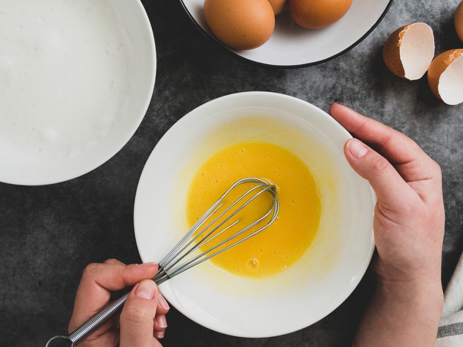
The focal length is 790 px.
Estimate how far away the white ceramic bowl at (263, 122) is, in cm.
56.7
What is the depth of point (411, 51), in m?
0.588
